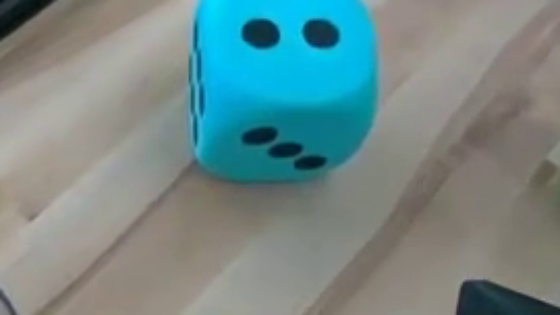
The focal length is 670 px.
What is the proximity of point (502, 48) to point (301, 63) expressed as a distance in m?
0.187

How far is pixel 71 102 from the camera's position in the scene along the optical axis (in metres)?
0.364

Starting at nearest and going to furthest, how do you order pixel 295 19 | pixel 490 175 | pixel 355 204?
pixel 295 19
pixel 355 204
pixel 490 175

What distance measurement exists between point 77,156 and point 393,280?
0.584 ft

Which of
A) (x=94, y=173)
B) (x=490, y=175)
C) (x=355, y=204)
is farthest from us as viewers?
(x=490, y=175)

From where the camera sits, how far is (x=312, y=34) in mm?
320

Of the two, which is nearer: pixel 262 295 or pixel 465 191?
pixel 262 295

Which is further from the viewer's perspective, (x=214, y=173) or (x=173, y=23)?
(x=173, y=23)

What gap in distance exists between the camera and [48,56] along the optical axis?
0.374 meters

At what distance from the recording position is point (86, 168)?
1.142 ft

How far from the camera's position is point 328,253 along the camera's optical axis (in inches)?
14.08

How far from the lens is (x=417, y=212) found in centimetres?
38.1

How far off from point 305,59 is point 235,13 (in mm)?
39

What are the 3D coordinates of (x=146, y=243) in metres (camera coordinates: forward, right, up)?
(0.337, -0.069, -0.044)

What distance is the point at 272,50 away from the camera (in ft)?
1.021

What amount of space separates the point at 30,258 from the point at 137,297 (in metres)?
0.058

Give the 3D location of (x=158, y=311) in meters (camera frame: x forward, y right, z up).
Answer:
(0.323, -0.060, -0.076)

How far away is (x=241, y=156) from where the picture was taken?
333 millimetres

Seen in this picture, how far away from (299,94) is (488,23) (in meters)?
0.201

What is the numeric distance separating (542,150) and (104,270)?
0.260 meters

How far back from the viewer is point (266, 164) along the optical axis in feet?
1.126

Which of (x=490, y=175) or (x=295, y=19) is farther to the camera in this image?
(x=490, y=175)

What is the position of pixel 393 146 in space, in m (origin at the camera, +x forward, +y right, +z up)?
(0.397, 0.061, 0.006)
